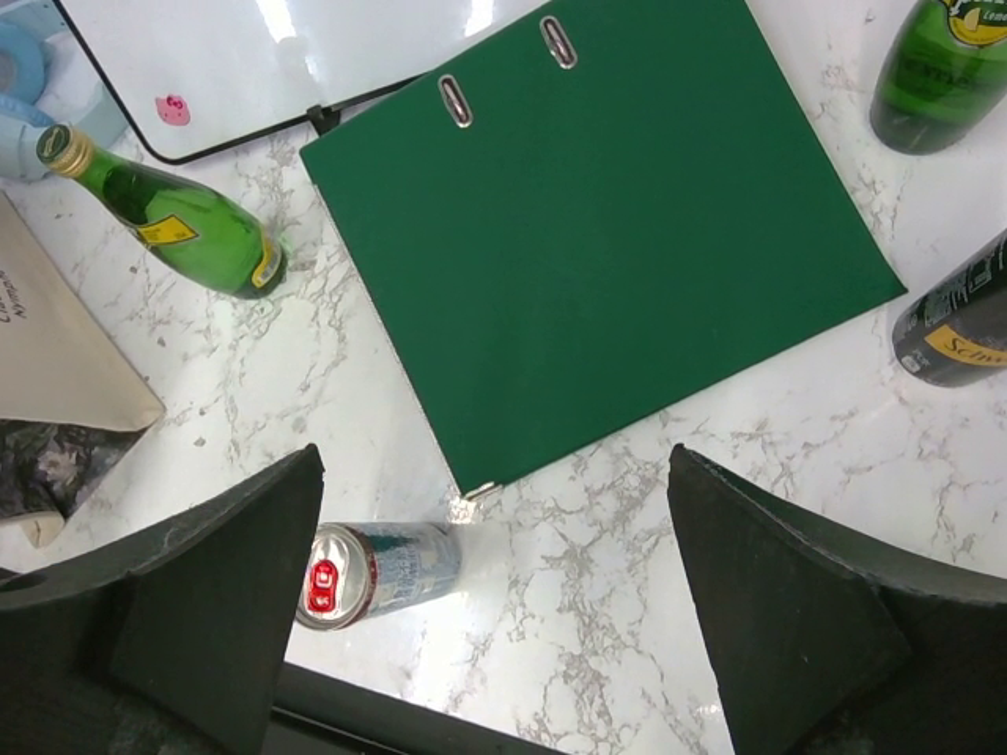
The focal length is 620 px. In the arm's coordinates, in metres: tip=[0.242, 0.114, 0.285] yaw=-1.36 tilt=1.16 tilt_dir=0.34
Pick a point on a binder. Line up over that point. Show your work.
Binder: pixel (595, 216)
Where the gripper would land: (615, 518)
Gap right in the image ≈ 0.004 m
Gap up in the image ≈ 0.195 m
Image right, in the arm's axes = (cos(yaw), sin(yaw)) = (cos(-1.36), sin(-1.36)) = (0.209, -0.978)
Image up, in the arm's axes = (-sin(yaw), cos(yaw)) = (0.978, 0.209)
Move = gap right · image right + gap up · image up = 0.004 · (0.209, -0.978) + 0.195 · (0.978, 0.209) = (0.192, 0.037) m
Goal = tip + move = (0.242, 0.114) + (0.192, 0.037) = (0.434, 0.151) m
Length of the move = √(0.192² + 0.037²) = 0.196 m
Already lined up (within 0.02 m)? 0.196 ≥ 0.02, so no
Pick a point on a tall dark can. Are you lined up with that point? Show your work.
Tall dark can: pixel (949, 338)
Where the gripper would land: (615, 518)
Gap right in the image ≈ 0.181 m
Gap up in the image ≈ 0.081 m
Image right, in the arm's axes = (cos(yaw), sin(yaw)) = (cos(-1.36), sin(-1.36)) = (0.209, -0.978)
Image up, in the arm's axes = (-sin(yaw), cos(yaw)) = (0.978, 0.209)
Move = gap right · image right + gap up · image up = 0.181 · (0.209, -0.978) + 0.081 · (0.978, 0.209) = (0.117, -0.160) m
Goal = tip + move = (0.242, 0.114) + (0.117, -0.160) = (0.359, -0.046) m
Length of the move = √(0.117² + (-0.160)²) = 0.198 m
Lined up (within 0.02 m)? 0.198 ≥ 0.02, so no
